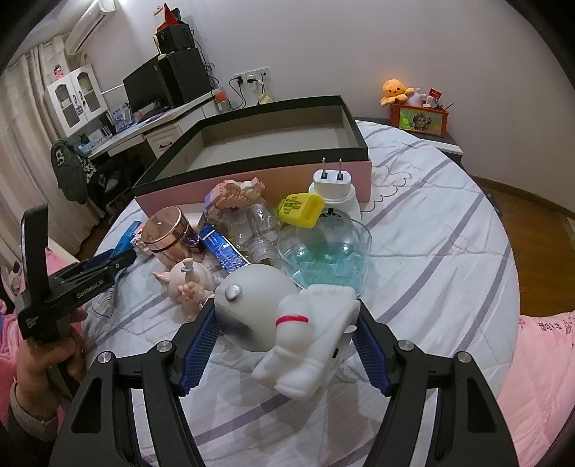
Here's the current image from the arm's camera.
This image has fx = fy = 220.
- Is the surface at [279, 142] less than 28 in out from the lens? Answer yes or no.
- yes
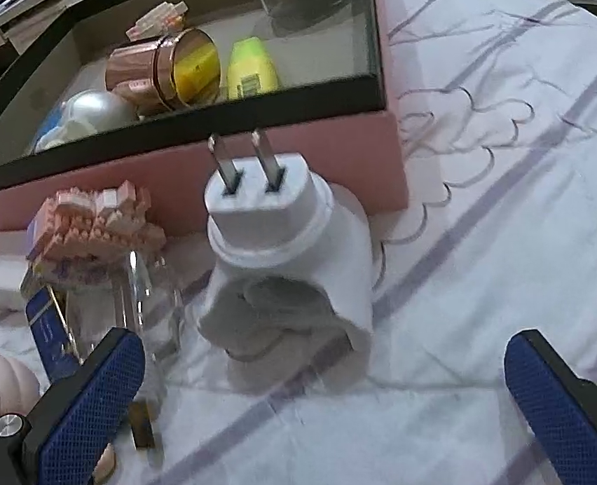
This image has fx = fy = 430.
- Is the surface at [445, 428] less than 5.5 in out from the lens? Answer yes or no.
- yes
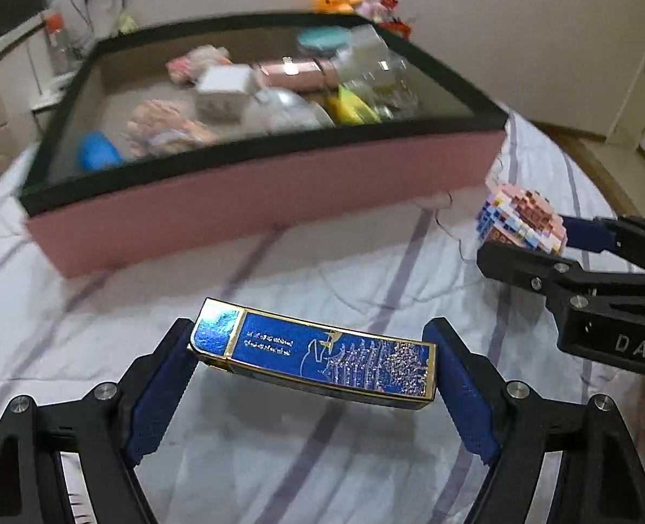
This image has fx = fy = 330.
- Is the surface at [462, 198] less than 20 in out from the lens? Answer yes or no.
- yes
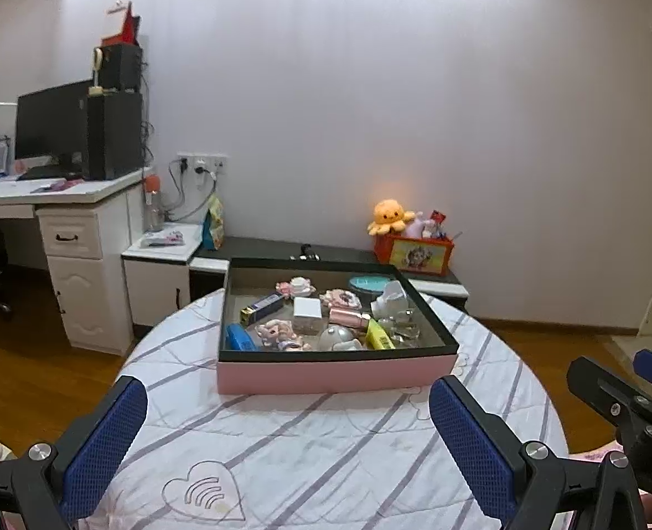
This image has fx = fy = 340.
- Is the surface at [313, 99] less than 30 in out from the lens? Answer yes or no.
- no
